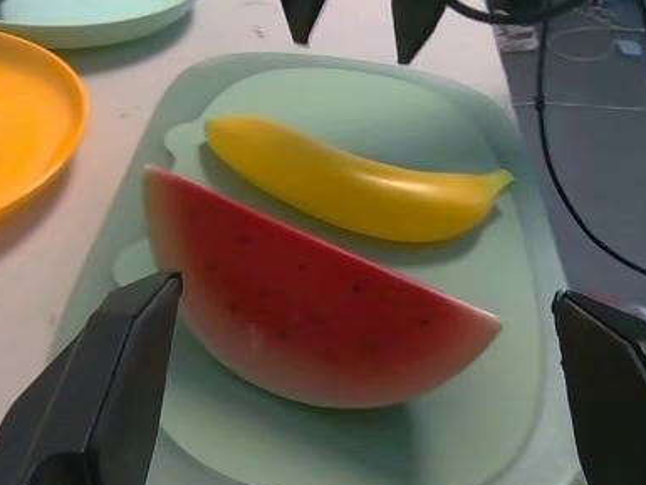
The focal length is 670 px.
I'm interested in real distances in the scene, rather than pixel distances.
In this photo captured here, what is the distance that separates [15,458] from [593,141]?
2.088 metres

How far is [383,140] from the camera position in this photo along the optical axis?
0.388 m

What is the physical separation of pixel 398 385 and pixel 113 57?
0.311 metres

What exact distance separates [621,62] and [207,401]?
2.480 meters

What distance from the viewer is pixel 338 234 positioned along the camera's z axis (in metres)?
0.325

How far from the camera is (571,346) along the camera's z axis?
118 millimetres

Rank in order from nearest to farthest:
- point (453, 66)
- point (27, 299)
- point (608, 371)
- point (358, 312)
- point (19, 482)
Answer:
point (19, 482) → point (608, 371) → point (358, 312) → point (27, 299) → point (453, 66)

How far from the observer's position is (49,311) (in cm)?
26.8

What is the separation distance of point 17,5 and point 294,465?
38.8 centimetres

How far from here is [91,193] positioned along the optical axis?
0.326 m

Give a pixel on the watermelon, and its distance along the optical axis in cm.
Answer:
(312, 309), 22.0 cm

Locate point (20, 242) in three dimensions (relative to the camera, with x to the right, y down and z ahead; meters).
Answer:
(-0.136, 0.000, 0.295)

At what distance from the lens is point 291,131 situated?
0.342m

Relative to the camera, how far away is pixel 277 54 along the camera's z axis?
17.71 inches

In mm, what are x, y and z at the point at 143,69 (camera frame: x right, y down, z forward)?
(-114, -109, 421)

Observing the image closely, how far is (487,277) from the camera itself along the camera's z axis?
0.311 meters

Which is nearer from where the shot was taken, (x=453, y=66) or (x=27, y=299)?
(x=27, y=299)

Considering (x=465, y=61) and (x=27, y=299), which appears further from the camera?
(x=465, y=61)
